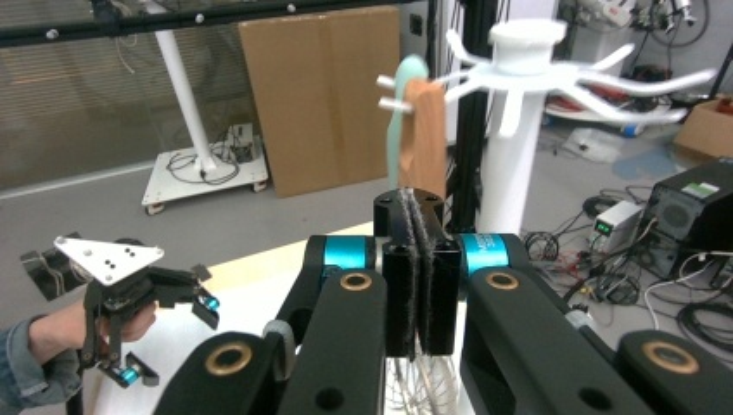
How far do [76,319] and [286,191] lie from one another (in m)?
1.65

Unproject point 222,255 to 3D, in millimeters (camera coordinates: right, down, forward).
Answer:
(-658, 221, 1706)

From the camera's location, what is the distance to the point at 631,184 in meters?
1.95

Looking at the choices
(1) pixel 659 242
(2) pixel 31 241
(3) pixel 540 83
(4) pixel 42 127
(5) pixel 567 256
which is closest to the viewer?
(3) pixel 540 83

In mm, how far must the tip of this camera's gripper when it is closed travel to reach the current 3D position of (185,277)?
410

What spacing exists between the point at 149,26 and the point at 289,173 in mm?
1104

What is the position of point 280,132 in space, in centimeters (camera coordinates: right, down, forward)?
(-43.1, -37.2, 188.7)

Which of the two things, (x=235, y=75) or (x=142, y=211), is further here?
(x=235, y=75)

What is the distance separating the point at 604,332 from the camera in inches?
48.76

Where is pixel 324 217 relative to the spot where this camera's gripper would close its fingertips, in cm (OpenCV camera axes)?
(-22.4, 4.6, 178.1)

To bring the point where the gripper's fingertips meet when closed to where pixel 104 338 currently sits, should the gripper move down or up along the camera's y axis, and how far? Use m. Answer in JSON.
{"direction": "down", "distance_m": 0.130}

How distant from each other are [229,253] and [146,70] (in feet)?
4.42

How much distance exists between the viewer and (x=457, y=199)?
155.8 centimetres

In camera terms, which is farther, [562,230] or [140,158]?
[140,158]

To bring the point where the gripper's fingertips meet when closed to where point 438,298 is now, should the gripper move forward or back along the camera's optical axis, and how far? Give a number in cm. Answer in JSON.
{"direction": "back", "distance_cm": 2.9}

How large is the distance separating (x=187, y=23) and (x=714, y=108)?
2.56 metres

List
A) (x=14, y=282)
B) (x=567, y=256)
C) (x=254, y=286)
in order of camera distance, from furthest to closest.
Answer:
(x=14, y=282) → (x=567, y=256) → (x=254, y=286)

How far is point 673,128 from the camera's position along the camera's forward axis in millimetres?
2425

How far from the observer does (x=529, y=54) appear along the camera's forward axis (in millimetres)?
132

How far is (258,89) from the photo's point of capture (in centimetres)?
175.0

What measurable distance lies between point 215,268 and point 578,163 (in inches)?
83.57

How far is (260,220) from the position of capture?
190.4 centimetres

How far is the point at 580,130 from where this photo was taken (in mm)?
2420

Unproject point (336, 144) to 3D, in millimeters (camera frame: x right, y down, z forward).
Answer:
(-162, -328, 1989)

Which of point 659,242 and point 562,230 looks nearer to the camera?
point 659,242

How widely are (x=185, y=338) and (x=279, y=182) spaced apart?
59.46 inches

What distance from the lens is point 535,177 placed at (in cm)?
208.5
